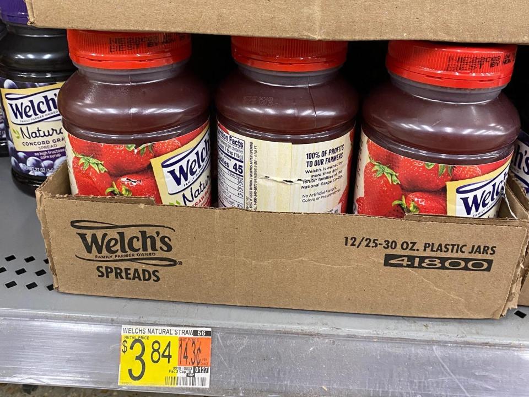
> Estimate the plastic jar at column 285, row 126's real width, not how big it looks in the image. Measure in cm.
8.9
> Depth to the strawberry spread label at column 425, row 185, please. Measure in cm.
48.4
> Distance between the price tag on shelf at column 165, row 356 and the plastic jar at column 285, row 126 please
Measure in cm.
17.1
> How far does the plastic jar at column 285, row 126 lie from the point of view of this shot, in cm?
48.8
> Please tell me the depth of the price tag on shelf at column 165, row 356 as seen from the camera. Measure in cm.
49.3
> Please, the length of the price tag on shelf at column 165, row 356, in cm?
6.0
